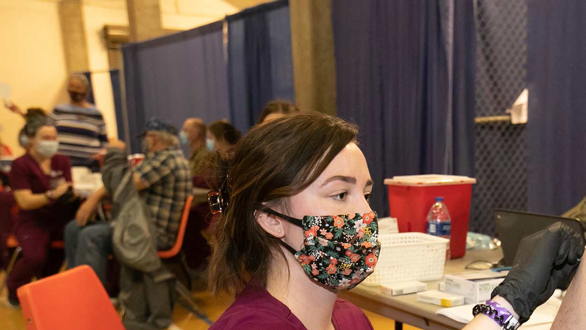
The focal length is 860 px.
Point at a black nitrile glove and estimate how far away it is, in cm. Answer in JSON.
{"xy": [541, 268], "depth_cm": 134.0}
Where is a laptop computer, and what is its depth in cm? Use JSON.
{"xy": [525, 229], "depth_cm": 216.5}
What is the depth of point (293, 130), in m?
1.490
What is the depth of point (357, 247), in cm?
154.7
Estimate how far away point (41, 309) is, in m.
1.797
